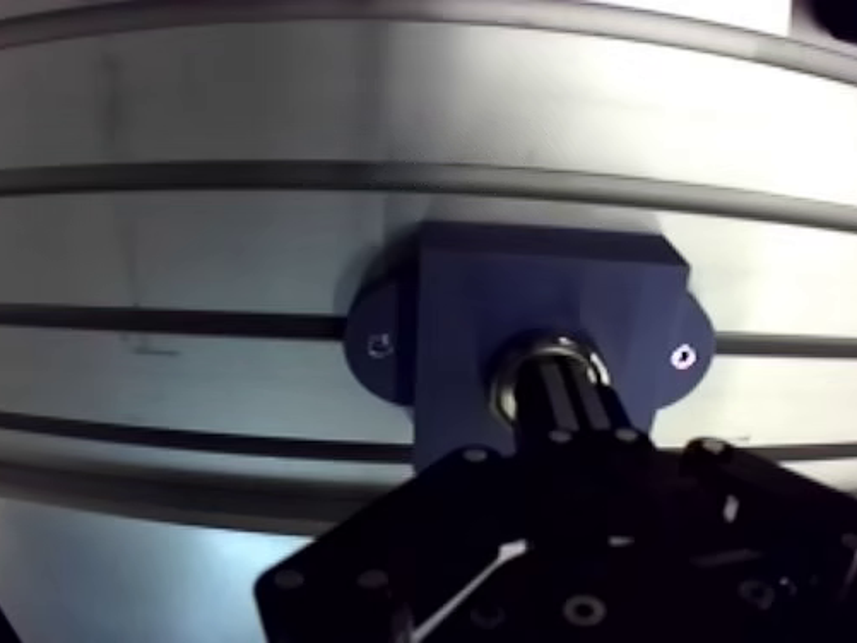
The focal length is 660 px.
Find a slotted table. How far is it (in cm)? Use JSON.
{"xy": [154, 224], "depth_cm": 18.9}
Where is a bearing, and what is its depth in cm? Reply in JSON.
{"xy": [512, 363], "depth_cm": 18.0}
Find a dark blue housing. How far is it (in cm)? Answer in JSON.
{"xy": [461, 298], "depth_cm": 17.7}
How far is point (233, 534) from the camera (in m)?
0.234
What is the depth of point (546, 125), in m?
0.178
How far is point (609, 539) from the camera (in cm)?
10.0
